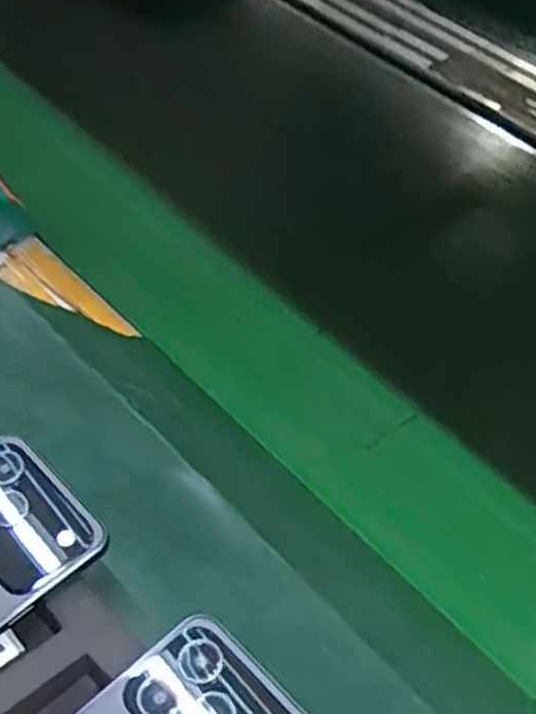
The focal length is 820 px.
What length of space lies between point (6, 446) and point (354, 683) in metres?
0.184

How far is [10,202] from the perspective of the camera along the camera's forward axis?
0.529 metres

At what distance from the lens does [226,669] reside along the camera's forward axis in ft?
0.974

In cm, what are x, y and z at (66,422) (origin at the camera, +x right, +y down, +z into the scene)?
(-10.6, 3.5, 42.6)

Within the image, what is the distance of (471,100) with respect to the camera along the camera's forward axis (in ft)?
2.579

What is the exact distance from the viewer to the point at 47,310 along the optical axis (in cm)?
48.4

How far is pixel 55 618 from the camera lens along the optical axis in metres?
0.317

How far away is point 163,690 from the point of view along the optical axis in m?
0.287

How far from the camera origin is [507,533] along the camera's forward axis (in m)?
0.446

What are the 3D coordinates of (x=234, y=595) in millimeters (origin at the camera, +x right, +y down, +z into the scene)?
(-15, 109, 363)

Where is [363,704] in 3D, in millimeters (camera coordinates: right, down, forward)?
(41, 149, 340)

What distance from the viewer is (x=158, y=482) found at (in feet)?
1.327

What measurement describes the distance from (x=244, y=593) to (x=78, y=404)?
14.0cm

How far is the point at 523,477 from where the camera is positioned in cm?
65.9
